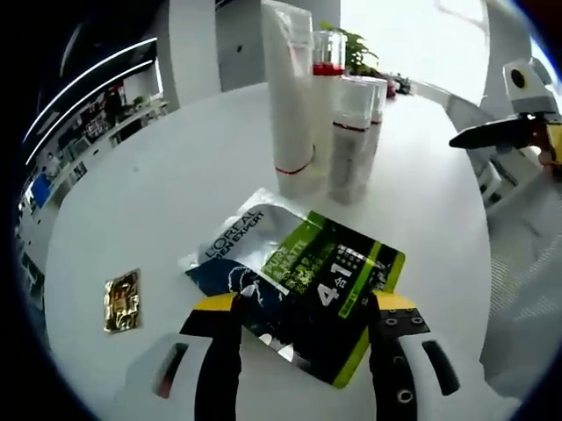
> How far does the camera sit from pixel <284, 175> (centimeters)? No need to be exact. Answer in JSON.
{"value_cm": 17}
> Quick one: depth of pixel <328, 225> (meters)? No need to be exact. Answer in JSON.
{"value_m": 0.16}
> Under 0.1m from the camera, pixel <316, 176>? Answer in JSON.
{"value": false}
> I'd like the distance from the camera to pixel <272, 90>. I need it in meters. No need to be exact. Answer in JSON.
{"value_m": 0.11}
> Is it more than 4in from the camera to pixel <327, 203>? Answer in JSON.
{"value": true}
